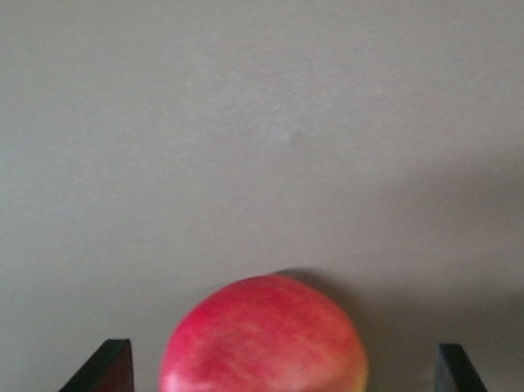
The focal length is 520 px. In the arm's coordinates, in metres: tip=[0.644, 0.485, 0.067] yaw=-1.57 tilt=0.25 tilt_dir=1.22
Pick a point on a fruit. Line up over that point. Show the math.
Fruit: at (267, 380)
Where the gripper would land: (301, 337)
Offset right in the image ≈ -0.010 m
Offset up in the image ≈ -0.013 m
Image right, in the arm's axes = (cos(yaw), sin(yaw)) = (cos(-1.57), sin(-1.57)) = (0.001, -1.000)
Image up, in the arm's axes = (-sin(yaw), cos(yaw)) = (1.000, 0.001)
Move = offset right × image right + offset up × image up = -0.010 × (0.001, -1.000) + (-0.013) × (1.000, 0.001) = (-0.013, 0.010) m
Target = tip + move = (0.644, 0.485) + (-0.013, 0.010) = (0.631, 0.495) m
Distance to move = √((-0.013)² + 0.010²) = 0.016 m
Lined up to begin with (within 0.02 m)? 0.016 < 0.02, so yes
